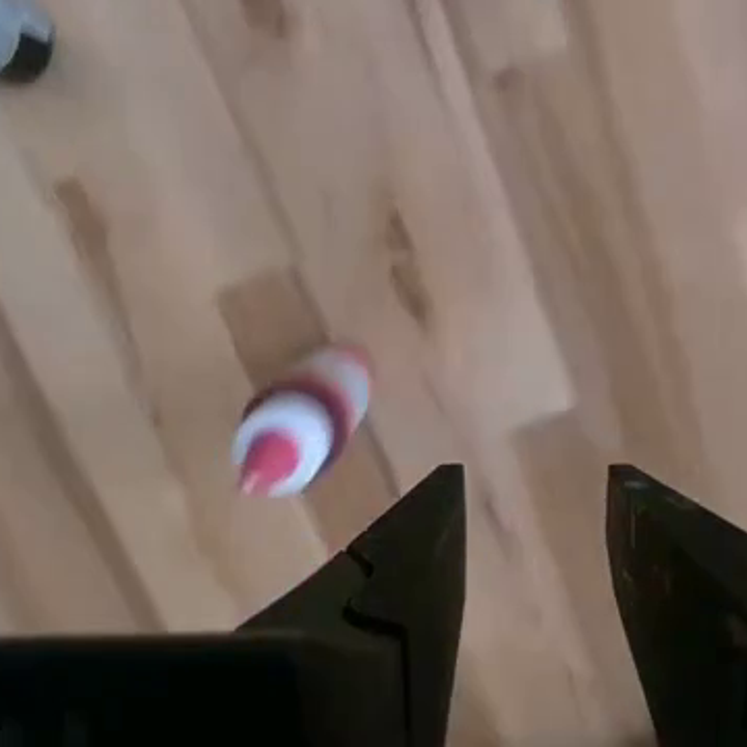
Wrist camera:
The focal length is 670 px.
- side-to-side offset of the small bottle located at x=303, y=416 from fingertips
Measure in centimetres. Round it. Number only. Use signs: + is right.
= -6
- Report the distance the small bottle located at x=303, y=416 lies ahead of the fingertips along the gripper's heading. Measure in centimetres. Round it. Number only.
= 9
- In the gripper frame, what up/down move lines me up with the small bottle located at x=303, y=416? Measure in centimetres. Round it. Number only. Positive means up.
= -3
